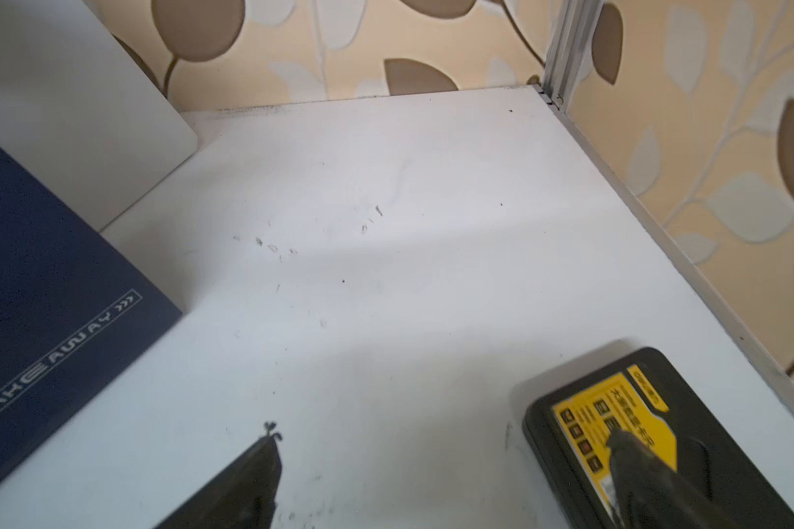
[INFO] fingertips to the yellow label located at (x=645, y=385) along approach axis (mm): 72
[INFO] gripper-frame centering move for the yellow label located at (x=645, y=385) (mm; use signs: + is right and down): (111, 46)
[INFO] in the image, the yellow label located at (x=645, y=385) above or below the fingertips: above
